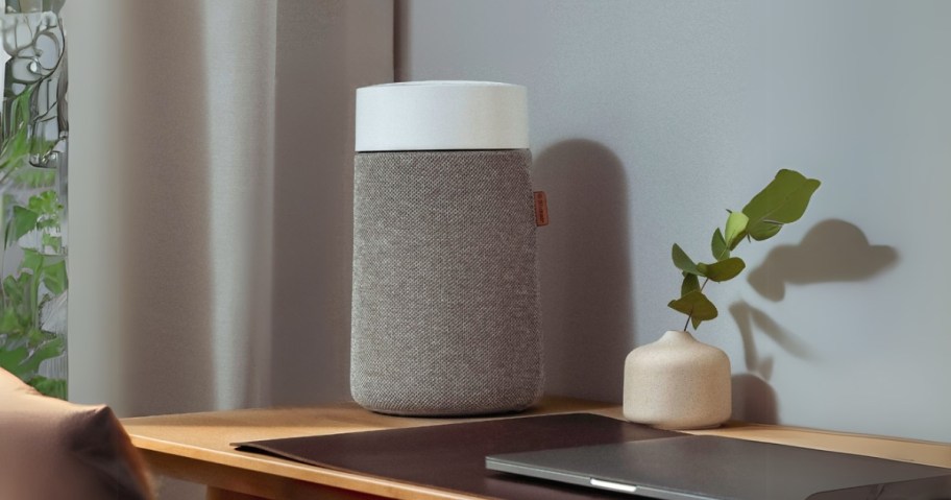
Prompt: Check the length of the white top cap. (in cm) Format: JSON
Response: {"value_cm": 15}

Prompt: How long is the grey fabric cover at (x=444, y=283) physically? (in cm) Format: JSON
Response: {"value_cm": 23}

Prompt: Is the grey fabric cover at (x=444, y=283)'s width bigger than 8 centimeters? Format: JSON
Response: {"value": true}

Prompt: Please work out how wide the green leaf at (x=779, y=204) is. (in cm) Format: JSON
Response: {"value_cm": 4}

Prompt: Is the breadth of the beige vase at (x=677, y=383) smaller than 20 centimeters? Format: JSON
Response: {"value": true}

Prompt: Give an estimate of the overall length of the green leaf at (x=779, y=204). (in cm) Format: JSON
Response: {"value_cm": 7}

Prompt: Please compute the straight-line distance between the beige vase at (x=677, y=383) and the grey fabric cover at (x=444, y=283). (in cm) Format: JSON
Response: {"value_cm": 23}

